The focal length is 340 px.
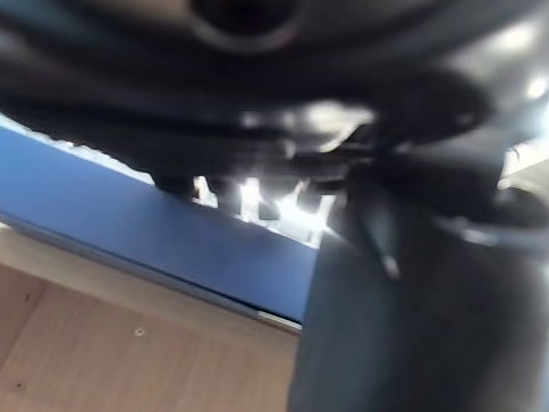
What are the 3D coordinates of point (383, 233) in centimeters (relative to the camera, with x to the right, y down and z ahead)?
(2.3, 0.6, 7.3)

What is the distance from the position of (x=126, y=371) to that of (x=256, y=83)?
1.200 ft

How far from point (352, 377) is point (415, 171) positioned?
44 mm

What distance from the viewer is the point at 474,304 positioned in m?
0.068

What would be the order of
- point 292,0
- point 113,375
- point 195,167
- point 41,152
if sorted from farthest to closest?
point 113,375 > point 41,152 > point 195,167 > point 292,0

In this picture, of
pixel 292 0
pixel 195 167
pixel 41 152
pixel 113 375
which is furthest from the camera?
pixel 113 375

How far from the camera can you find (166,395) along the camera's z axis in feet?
1.068

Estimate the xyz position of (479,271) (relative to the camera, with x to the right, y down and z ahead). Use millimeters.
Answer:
(41, 13, 68)

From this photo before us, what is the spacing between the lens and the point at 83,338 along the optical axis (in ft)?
1.051

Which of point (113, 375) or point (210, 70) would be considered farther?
point (113, 375)

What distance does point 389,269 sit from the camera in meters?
0.071

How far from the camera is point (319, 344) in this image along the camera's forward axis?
0.248 ft

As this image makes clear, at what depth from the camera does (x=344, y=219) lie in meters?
0.078

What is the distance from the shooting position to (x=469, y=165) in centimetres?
6.4

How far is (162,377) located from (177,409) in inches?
1.40

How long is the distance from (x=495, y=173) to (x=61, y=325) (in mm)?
378

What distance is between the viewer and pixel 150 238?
0.141 m

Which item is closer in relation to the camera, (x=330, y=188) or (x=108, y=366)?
(x=330, y=188)

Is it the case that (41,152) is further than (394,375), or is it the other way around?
(41,152)

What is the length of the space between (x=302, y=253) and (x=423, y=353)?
9.2 centimetres

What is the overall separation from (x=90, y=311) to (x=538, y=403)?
358 millimetres

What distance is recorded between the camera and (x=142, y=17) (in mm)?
40

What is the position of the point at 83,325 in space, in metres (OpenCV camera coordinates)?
(-0.193, 0.121, 0.324)
